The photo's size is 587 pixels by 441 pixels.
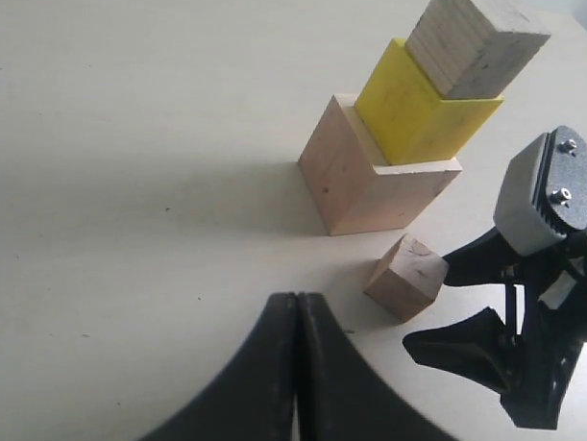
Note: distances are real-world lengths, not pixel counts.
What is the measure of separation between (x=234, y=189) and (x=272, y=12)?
0.877ft

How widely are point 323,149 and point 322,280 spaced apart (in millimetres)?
102

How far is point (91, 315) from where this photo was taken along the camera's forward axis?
0.910 feet

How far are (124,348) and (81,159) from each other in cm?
14.0

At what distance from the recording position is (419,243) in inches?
13.77

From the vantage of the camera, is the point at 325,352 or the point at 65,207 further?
the point at 65,207

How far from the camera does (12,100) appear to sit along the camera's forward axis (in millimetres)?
340

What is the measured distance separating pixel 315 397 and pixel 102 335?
23.0 centimetres

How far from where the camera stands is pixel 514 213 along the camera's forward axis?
9.67 inches

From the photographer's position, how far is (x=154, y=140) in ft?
1.198

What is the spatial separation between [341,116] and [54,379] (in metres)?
0.243

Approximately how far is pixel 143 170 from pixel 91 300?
105 mm

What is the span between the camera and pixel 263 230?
1.161 ft

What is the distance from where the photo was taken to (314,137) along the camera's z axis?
37.9cm

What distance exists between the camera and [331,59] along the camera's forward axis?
0.519m

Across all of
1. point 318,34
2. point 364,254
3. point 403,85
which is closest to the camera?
point 403,85

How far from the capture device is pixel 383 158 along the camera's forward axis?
0.325 m

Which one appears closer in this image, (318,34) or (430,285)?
(430,285)

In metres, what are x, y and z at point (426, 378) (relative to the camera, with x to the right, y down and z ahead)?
(0.092, 0.109, 0.333)

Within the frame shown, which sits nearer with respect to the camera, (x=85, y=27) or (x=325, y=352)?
(x=325, y=352)

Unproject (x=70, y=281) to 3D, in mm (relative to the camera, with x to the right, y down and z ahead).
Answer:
(-131, 36, 284)

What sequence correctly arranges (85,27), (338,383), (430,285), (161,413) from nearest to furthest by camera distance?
1. (338,383)
2. (161,413)
3. (430,285)
4. (85,27)

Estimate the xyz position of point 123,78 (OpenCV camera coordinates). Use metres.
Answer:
(-0.141, -0.118, 0.391)
